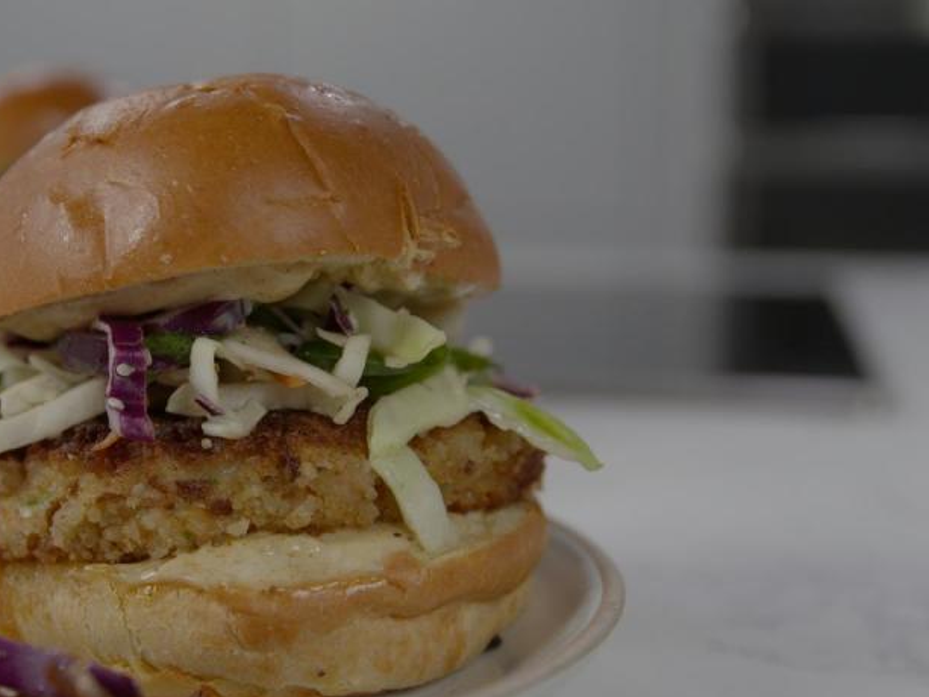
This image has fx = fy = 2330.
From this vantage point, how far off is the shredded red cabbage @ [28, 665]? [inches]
15 inches.
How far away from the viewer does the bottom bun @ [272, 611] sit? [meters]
0.40 meters.
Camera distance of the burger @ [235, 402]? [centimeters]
42 centimeters.
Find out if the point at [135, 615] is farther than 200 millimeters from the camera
Yes.
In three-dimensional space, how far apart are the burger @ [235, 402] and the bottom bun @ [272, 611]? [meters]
0.04 meters.
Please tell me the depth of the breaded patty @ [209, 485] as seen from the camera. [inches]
16 inches.
